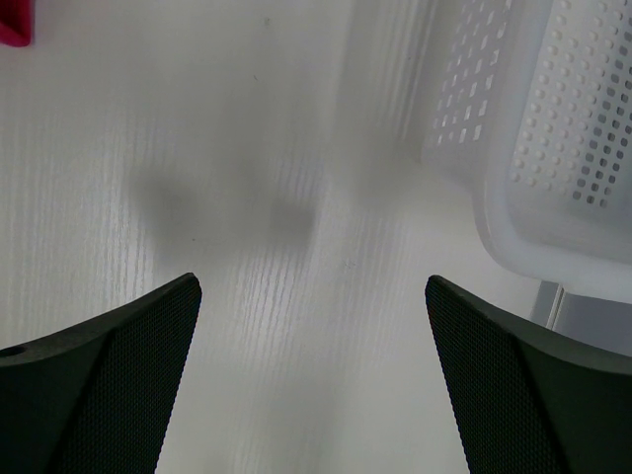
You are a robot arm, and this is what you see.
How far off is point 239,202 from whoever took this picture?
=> approx. 21 centimetres
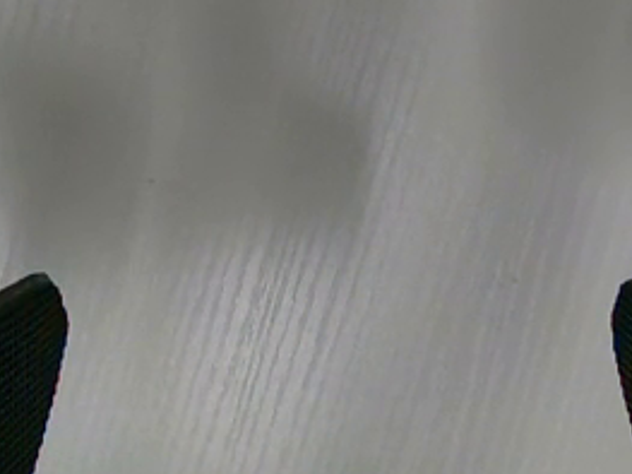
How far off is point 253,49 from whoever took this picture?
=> approx. 22 centimetres
